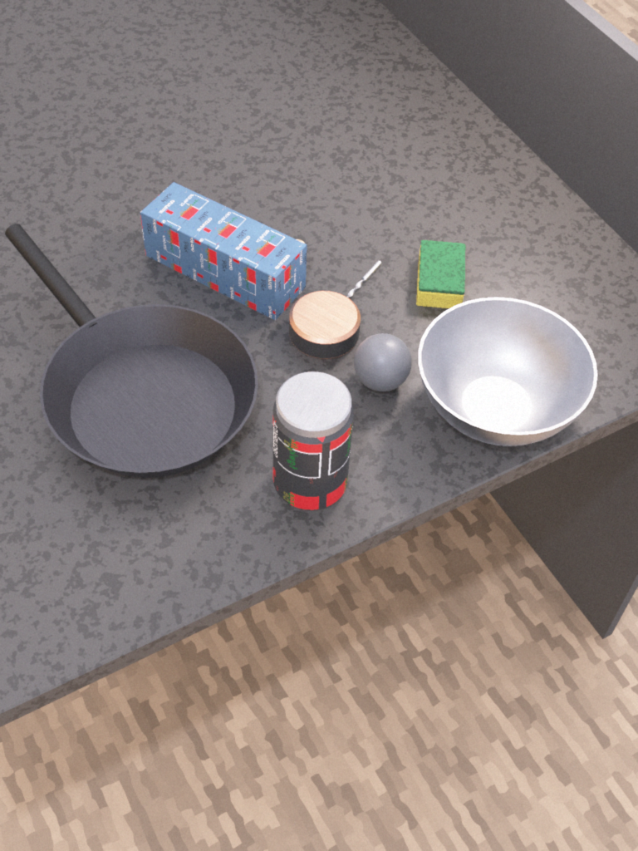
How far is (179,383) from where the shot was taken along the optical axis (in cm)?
126.6

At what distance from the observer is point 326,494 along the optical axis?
114.8 cm

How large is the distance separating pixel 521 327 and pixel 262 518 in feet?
1.262

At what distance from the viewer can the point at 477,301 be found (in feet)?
4.132

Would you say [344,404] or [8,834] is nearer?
[344,404]

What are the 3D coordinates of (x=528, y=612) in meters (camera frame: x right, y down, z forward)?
(0.372, 0.333, 1.939)

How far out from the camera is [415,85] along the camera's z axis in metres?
1.628

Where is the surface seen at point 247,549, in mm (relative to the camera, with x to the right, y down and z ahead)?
(-74, 130, 1140)

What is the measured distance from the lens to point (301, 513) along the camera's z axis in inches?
46.03

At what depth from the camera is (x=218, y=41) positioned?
5.505 ft

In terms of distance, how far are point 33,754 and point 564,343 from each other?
1092 millimetres

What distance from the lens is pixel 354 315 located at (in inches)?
51.04

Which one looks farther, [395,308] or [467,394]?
[395,308]

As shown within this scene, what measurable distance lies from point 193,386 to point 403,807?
0.843 meters

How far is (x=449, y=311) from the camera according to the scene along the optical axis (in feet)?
4.097

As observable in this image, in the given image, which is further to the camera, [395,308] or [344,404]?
[395,308]

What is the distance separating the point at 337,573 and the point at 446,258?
78.5 cm

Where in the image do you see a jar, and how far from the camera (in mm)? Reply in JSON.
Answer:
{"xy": [311, 440], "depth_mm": 1070}
